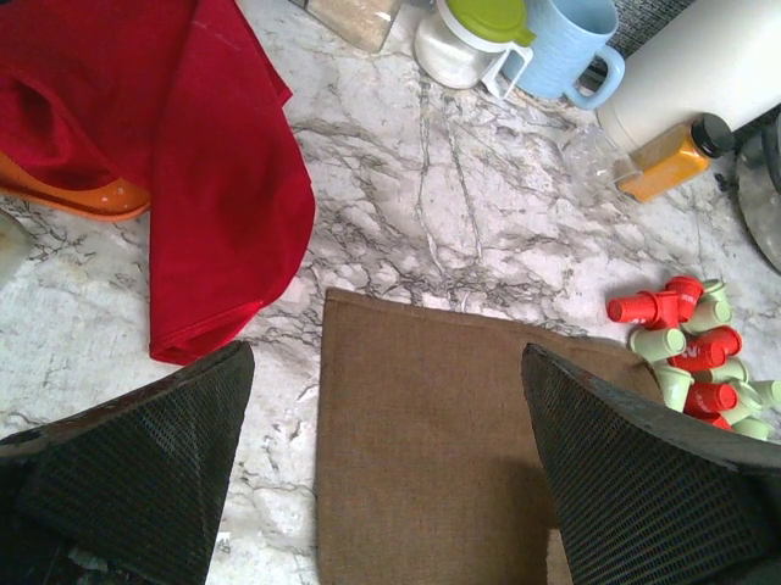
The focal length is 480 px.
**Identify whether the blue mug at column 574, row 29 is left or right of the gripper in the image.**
Right.

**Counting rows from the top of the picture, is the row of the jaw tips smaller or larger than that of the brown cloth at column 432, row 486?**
Smaller.

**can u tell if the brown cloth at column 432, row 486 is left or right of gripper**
Right.

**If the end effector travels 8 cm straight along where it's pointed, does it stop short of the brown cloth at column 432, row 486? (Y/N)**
N.

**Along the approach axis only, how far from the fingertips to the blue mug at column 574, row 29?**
39.6 cm.

